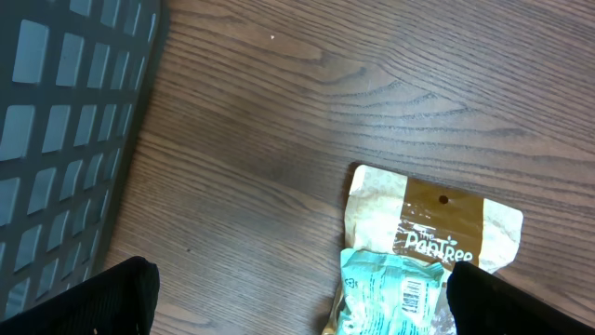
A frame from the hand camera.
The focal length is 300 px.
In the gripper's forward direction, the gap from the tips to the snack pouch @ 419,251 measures 11.6 centimeters.
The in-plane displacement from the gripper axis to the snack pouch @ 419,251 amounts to 9.7 centimeters right and 9.3 centimeters down.
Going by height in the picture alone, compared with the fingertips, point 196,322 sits lower.
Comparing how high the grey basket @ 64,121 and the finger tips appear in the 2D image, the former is higher.
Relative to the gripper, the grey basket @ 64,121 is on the left.
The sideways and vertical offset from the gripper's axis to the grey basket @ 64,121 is 12.4 centimeters left and 2.5 centimeters up.
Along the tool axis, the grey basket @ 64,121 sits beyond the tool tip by 8.2 centimeters.
